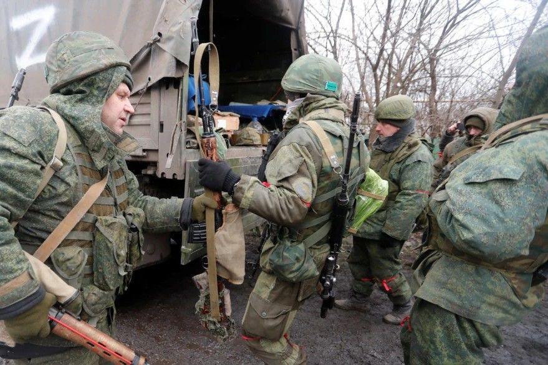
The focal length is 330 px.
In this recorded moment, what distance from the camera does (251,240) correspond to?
16.1 feet

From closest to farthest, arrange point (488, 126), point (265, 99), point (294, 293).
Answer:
point (294, 293)
point (488, 126)
point (265, 99)

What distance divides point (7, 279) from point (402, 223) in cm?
268

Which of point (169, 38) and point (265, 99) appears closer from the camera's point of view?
point (169, 38)

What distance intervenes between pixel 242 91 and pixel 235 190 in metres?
3.72

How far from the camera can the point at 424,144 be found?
3.11 meters

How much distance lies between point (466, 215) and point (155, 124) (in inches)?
88.1

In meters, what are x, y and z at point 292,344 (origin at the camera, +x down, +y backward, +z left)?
(1.04, -2.10, -0.12)

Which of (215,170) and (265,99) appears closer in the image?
(215,170)

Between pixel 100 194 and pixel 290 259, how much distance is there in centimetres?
102

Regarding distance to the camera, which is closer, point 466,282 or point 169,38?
point 466,282

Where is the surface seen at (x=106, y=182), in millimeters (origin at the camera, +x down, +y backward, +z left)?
(1, -1465, 748)

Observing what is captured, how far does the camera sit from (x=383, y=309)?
341 cm

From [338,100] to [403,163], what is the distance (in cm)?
117

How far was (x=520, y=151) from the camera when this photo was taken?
4.30 feet

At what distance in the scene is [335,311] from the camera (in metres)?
3.32

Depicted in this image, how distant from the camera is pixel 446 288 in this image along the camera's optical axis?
152 cm

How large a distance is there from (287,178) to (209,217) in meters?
0.46

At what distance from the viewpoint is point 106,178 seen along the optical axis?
4.83ft

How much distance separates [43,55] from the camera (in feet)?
11.7

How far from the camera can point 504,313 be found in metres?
1.44

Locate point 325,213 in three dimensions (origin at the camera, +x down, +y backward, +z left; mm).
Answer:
(192, -1999, -315)

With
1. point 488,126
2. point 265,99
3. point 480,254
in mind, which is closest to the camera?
point 480,254
